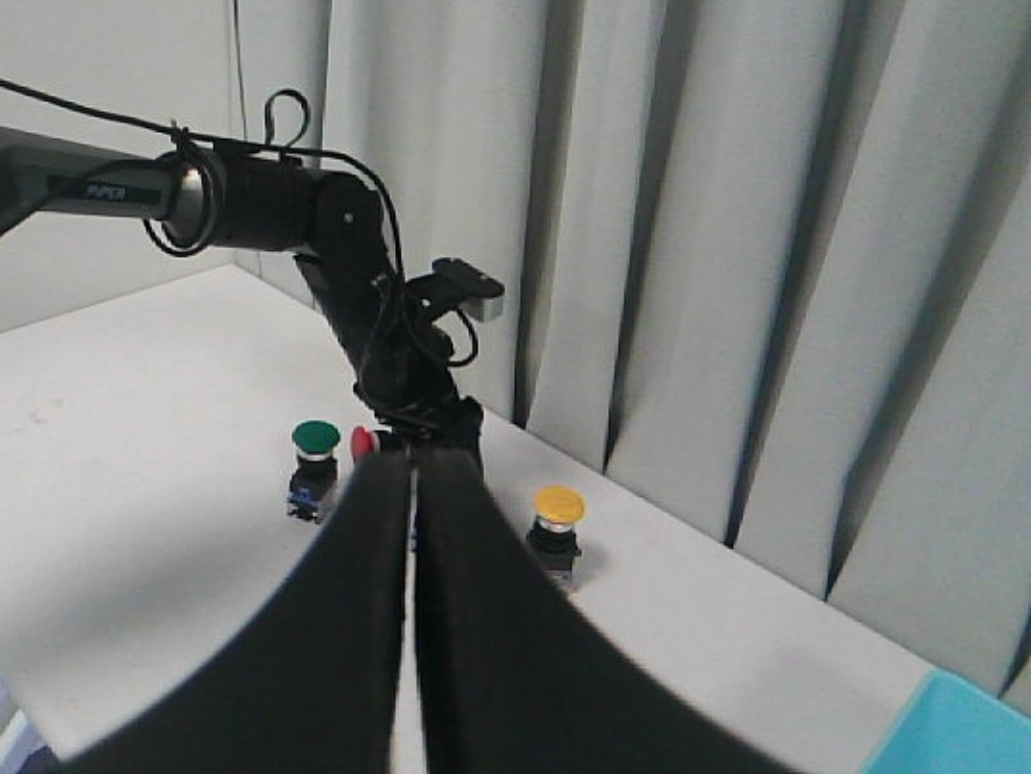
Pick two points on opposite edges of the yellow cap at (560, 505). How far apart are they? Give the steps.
Actual size ≈ 3.6 cm
Endpoints: (536, 505), (584, 505)
Size in pixels = 584 − 536 = 48 px
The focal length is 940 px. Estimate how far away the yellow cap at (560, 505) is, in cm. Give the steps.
Depth = focal length × actual size ÷ size in pixels = 940 × 3.6 ÷ 48 = 70.5 cm
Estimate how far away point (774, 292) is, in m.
0.699
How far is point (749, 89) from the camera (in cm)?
63.6
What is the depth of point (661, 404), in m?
0.788
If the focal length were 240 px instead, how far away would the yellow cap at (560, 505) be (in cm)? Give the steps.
Depth = focal length × actual size ÷ size in pixels = 240 × 3.6 ÷ 48 = 18.0 cm
